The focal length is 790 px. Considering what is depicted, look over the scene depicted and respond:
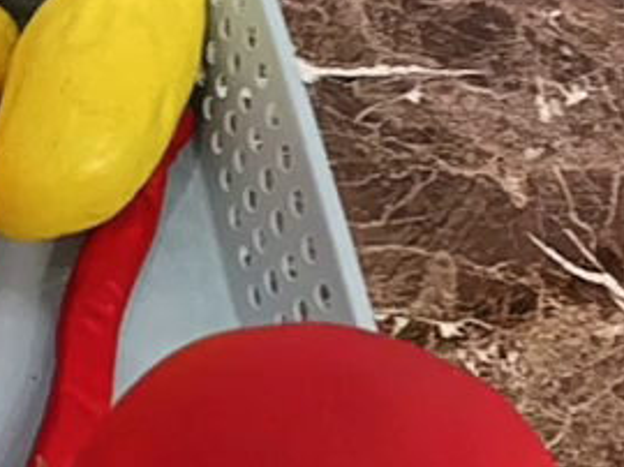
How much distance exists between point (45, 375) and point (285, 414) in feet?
0.64

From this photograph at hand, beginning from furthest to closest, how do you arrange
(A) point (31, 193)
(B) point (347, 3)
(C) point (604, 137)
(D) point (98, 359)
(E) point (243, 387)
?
(C) point (604, 137) → (B) point (347, 3) → (D) point (98, 359) → (A) point (31, 193) → (E) point (243, 387)

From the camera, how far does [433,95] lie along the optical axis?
1.210ft

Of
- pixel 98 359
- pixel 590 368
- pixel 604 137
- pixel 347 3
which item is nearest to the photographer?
pixel 98 359

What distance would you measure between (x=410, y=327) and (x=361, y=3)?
0.528 feet

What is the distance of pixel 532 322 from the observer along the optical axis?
1.118 ft

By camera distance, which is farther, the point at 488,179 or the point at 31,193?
the point at 488,179

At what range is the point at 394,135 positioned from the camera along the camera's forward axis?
0.35 m

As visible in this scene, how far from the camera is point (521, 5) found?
0.42 meters

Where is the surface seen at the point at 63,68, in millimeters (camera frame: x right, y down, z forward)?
(-75, -50, 230)

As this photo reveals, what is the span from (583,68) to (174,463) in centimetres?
39.7

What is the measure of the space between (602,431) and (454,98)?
0.17 metres

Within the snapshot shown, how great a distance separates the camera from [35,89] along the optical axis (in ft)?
0.75

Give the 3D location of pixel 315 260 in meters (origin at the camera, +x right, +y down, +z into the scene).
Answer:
(0.001, 0.008, 0.230)

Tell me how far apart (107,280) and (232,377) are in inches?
7.23

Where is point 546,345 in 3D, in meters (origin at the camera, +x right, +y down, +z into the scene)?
(0.104, 0.050, 0.339)

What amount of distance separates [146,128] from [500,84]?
0.700 feet

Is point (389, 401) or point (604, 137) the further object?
point (604, 137)

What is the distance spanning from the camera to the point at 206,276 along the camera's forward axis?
29.0 cm

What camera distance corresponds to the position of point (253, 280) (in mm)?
272

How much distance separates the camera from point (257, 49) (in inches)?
9.88

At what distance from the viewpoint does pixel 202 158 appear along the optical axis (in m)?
0.30

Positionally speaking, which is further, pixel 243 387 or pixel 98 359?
pixel 98 359
